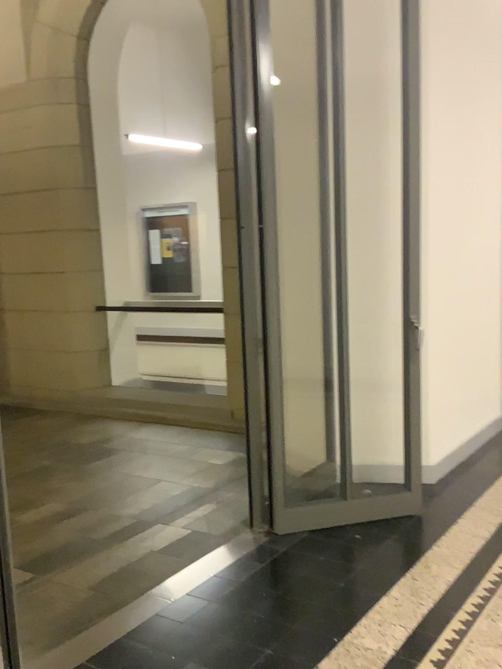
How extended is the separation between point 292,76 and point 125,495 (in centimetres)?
266

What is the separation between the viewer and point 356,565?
3.36 metres

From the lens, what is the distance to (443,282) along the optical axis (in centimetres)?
446

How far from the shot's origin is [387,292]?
4383mm

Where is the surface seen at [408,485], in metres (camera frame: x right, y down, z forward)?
(0.89, 0.85, 4.19)

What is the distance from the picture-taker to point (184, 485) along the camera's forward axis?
15.0 ft

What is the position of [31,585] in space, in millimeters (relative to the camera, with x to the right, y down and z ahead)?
(-973, 1114, 3240)

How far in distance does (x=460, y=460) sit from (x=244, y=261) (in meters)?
2.06

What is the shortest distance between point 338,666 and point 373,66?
3175 mm

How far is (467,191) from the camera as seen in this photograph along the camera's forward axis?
4751mm

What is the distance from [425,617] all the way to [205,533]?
4.29 ft

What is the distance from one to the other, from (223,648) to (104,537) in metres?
1.28

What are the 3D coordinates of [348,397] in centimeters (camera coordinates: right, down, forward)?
(60, 38, 452)

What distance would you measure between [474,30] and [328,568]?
3377mm

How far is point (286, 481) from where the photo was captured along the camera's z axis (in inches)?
167

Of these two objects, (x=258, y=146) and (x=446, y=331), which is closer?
(x=258, y=146)

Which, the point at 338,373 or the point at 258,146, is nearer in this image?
the point at 258,146

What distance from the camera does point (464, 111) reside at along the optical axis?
4.64 metres

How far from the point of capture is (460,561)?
3.36 meters

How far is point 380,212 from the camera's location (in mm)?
4328
